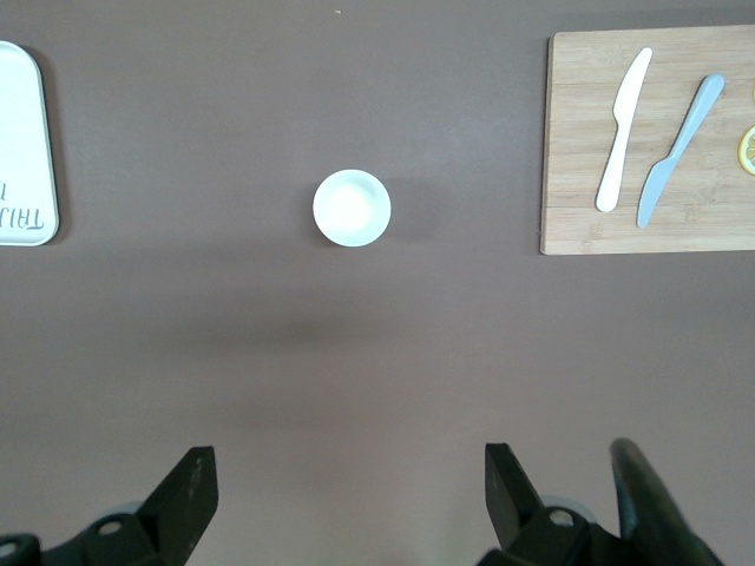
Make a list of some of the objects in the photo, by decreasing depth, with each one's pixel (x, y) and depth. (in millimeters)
white rectangular tray: [28, 216]; 531 mm
wooden cutting board: [708, 203]; 514 mm
white plastic knife: [627, 98]; 488 mm
light blue plastic knife: [711, 86]; 484 mm
small white bowl: [352, 208]; 479 mm

